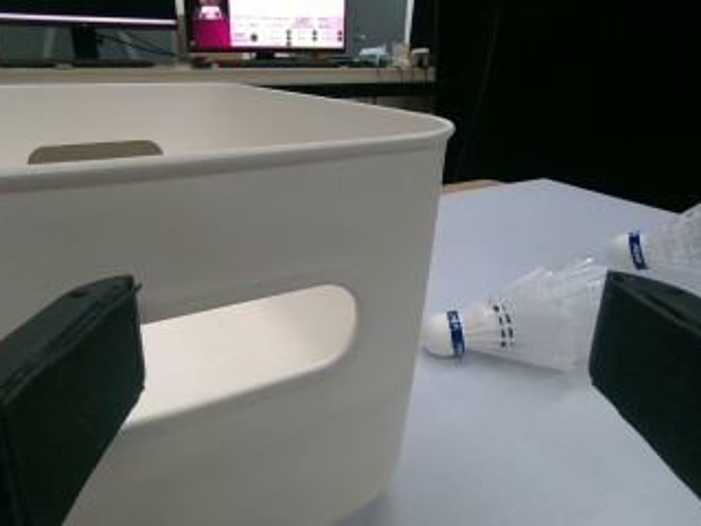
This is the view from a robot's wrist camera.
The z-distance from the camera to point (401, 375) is 16 centimeters.
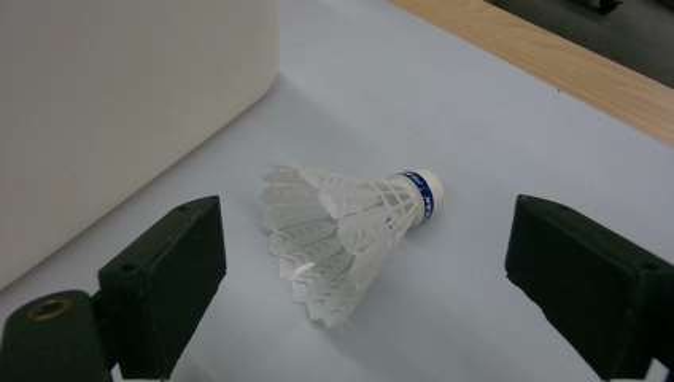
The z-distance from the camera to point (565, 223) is 8 centimeters.
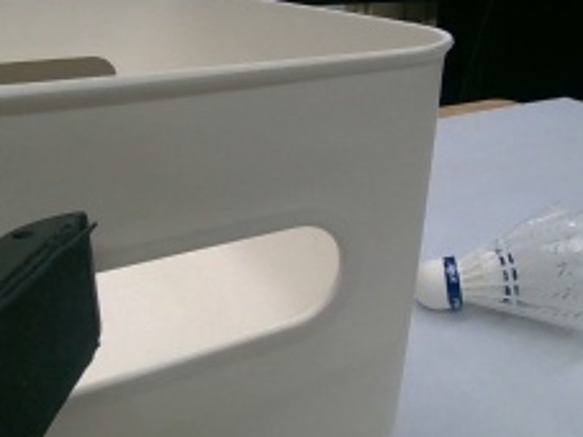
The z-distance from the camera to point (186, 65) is 32 centimeters.
